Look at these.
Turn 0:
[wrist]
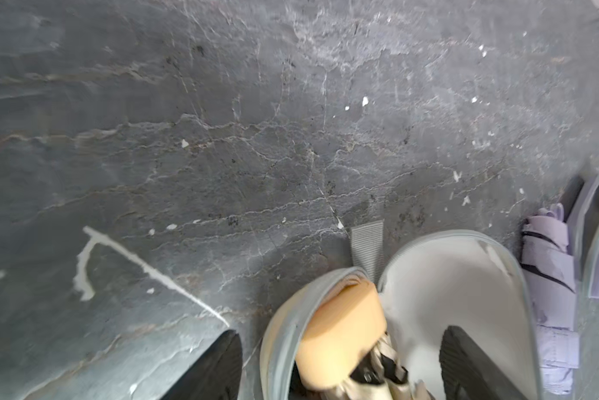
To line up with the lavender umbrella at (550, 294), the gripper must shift right.
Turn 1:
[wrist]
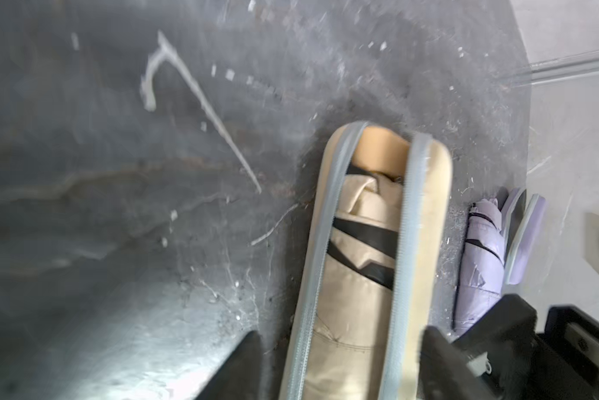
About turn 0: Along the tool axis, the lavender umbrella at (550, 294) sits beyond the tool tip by 146 mm.
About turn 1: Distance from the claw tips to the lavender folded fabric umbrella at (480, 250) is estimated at 299 mm.
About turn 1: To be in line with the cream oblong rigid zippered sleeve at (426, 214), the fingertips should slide 38 mm to the right.
